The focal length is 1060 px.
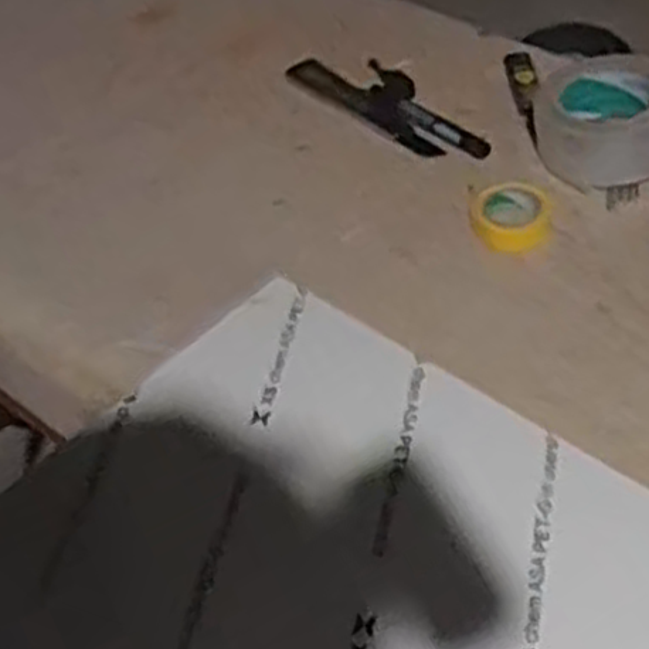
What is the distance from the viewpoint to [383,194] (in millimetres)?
844

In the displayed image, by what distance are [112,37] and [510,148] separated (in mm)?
373

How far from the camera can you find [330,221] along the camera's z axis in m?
0.833

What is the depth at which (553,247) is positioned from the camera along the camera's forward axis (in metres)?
0.765

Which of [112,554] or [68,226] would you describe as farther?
[68,226]

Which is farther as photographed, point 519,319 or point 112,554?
point 519,319

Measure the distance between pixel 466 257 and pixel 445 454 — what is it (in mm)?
201

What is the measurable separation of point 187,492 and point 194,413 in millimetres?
57

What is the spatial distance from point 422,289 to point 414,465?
0.175 m

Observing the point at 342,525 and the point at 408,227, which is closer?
the point at 342,525

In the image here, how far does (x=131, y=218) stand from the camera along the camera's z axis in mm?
858

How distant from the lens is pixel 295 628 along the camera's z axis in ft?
1.875

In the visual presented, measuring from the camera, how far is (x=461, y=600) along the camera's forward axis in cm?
56.1

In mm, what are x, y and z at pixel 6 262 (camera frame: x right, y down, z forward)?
(-239, -46, 832)

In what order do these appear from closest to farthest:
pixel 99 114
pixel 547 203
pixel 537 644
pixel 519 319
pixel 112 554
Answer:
1. pixel 537 644
2. pixel 112 554
3. pixel 519 319
4. pixel 547 203
5. pixel 99 114

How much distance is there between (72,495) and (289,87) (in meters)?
0.462

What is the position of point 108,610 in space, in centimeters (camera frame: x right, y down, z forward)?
(-11.4, 15.1, 56.6)

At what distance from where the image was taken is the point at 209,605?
22.95 inches

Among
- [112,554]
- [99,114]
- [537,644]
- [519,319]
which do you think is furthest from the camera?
[99,114]

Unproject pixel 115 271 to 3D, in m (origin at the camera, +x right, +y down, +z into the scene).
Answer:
(-0.156, -0.039, 0.822)

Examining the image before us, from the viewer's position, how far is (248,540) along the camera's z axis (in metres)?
0.600

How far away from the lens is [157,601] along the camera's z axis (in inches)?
22.58

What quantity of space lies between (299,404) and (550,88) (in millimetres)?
370
